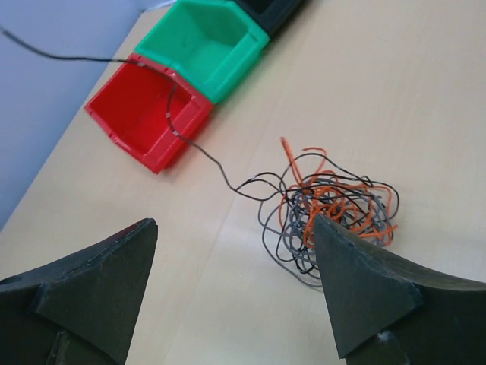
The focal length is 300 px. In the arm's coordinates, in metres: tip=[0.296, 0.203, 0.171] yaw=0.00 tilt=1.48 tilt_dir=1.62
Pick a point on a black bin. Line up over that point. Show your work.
Black bin: pixel (270, 14)
Where the gripper would land: (317, 291)
Error right in the picture ~ 0.005 m, ignoring height (the point only appears left of the landing spot because of the viewpoint)
Error up in the picture ~ 0.346 m
Picture right, in the arm's axes = (cos(yaw), sin(yaw)) = (cos(0.00), sin(0.00)) = (1.000, 0.000)
Picture up, in the arm's axes = (-sin(yaw), cos(yaw)) = (0.000, 1.000)
Move = error right * picture right + error up * picture up = 0.005 * (1.000, 0.000) + 0.346 * (0.000, 1.000) = (0.005, 0.346) m
Goal = tip + move = (0.296, 0.203) + (0.005, 0.346) = (0.301, 0.549) m
Length of the move = sqrt(0.005**2 + 0.346**2) = 0.346 m
Already lined up (within 0.02 m)? 0.346 >= 0.02, so no
